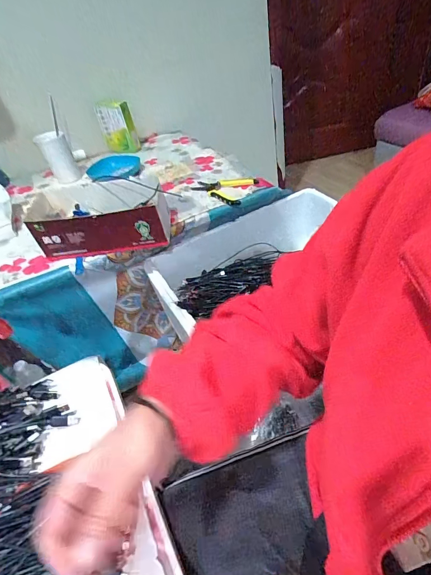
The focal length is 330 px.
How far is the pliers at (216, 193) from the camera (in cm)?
86.5
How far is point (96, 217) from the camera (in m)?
0.66
